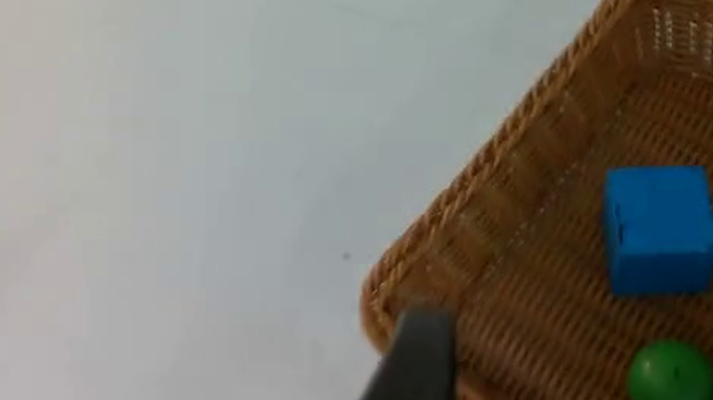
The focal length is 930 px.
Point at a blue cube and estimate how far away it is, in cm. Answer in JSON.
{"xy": [660, 221], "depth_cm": 47.0}
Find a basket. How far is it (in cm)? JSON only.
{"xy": [687, 72], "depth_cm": 58.8}
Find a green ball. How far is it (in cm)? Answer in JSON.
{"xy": [673, 382], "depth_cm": 44.4}
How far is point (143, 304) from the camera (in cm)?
54.6
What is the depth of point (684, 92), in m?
0.58
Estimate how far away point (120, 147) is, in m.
0.61
